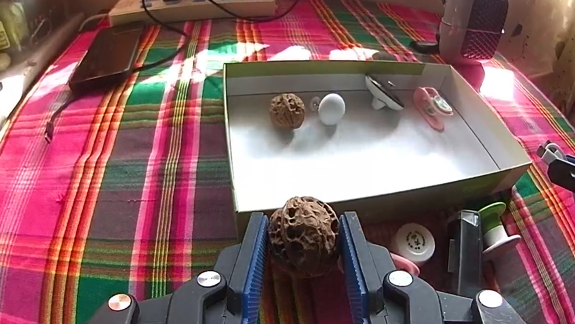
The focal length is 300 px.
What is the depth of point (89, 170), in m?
0.191
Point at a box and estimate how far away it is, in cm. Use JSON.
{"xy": [473, 191], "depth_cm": 20.0}
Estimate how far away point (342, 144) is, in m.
0.240
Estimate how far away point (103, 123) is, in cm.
22.5
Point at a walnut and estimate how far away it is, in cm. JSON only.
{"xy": [304, 236], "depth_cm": 10.5}
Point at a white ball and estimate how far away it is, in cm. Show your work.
Position in the image: (332, 108)
Opposite edges: (320, 120), (342, 98)
Size in pixels = sqrt((342 - 320)**2 + (120 - 98)**2) = 31 px
True size ~ 2.6 cm
Depth = focal length * true size / size in pixels = 300 * 2.6 / 31 = 25.2 cm
